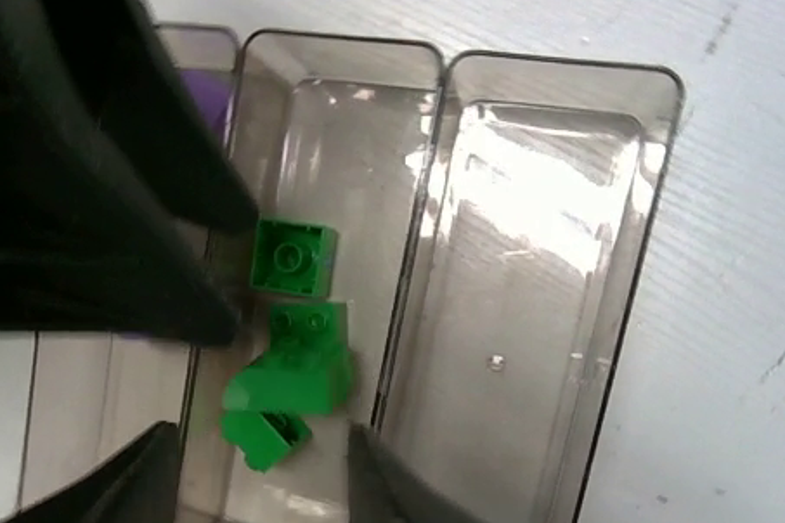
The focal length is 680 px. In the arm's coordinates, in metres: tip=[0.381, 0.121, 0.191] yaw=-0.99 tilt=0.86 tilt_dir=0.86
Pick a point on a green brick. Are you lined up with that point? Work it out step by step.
Green brick: at (293, 255)
Spot straight below the gripper: (392, 372)
Gap right in the image ≈ -0.043 m
Gap up in the image ≈ 0.052 m
Image right, in the arm's axes = (cos(yaw), sin(yaw)) = (cos(-0.99), sin(-0.99)) = (0.549, -0.836)
Image up, in the arm's axes = (-sin(yaw), cos(yaw)) = (0.836, 0.549)
Move = gap right × image right + gap up × image up = -0.043 × (0.549, -0.836) + 0.052 × (0.836, 0.549) = (0.020, 0.064) m
Goal = tip + move = (0.381, 0.121) + (0.020, 0.064) = (0.401, 0.185) m
Length of the move = √(0.020² + 0.064²) = 0.067 m
Lined up (within 0.02 m)? 0.067 ≥ 0.02, so no
